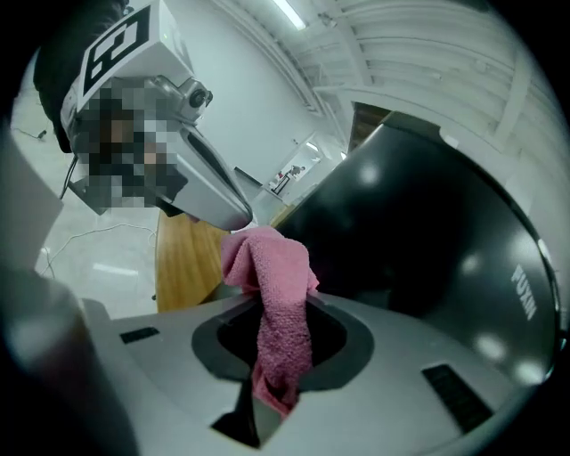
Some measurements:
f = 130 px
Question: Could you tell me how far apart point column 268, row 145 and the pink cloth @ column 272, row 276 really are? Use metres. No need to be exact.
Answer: Approx. 3.4 metres

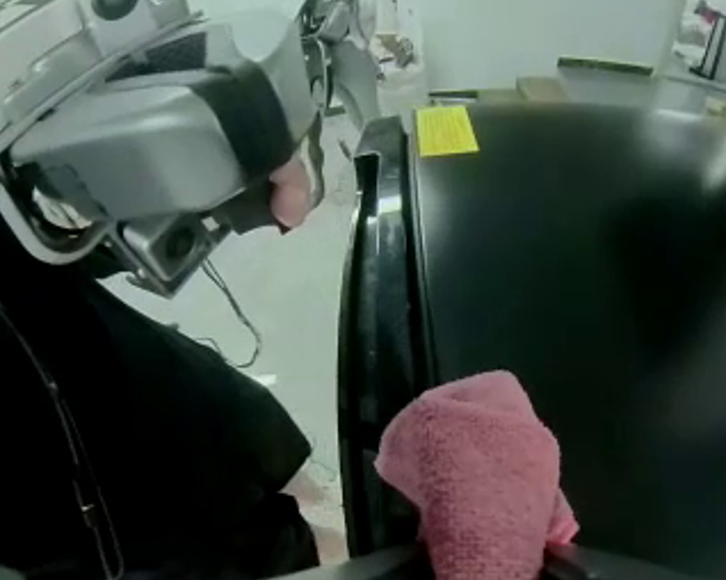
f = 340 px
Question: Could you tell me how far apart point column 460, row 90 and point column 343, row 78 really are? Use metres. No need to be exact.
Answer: Approx. 1.4 metres

